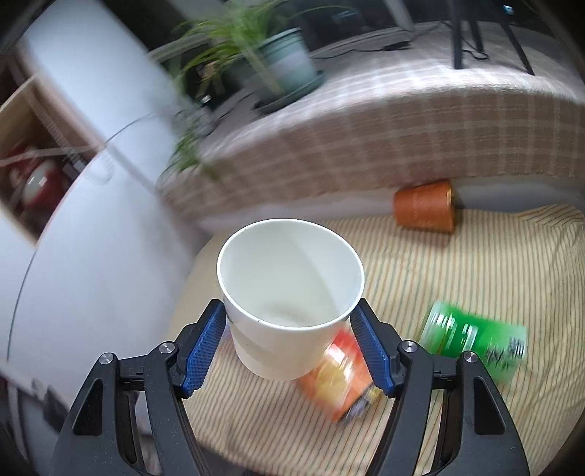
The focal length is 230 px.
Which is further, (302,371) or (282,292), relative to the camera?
(282,292)

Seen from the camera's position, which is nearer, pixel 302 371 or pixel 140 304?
pixel 302 371

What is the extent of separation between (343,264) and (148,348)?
0.600 metres

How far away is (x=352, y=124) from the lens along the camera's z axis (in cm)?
23.7

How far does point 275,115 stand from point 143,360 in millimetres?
355

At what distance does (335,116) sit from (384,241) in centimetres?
19.1

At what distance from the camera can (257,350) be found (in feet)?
0.355

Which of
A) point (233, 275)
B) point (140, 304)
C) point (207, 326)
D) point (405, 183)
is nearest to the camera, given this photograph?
point (207, 326)

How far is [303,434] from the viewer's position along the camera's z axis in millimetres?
210

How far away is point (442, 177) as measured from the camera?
24.5cm

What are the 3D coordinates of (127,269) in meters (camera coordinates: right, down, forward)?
(-0.401, 0.065, 0.454)

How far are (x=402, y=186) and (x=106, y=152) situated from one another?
0.646 m

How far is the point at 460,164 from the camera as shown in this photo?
21.5cm

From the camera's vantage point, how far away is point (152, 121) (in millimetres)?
483

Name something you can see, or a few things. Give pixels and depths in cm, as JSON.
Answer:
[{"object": "white paper cup", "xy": [288, 293], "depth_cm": 15.2}]

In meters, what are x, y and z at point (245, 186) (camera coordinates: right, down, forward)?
(-0.080, -0.106, 0.406)

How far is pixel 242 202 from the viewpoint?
45.4 centimetres

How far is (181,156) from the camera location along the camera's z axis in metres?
0.349
